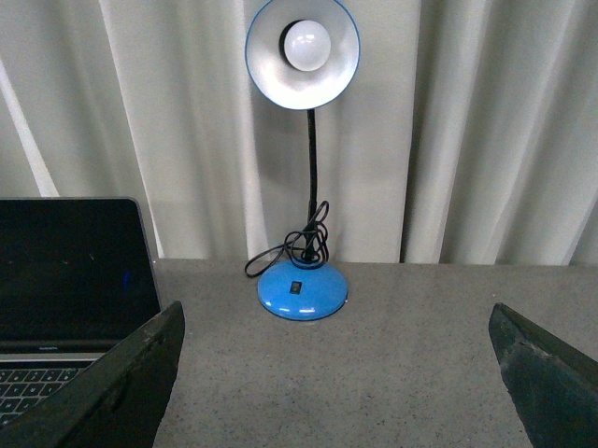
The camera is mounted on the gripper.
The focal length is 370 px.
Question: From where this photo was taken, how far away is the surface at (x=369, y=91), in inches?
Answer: 20.0

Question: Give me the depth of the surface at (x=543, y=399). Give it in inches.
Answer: 3.1

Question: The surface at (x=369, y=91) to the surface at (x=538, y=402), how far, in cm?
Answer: 48.5

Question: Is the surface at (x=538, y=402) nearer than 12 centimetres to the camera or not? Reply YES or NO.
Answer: YES

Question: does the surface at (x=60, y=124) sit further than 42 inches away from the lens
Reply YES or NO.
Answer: NO

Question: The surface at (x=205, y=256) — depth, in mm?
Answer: 660

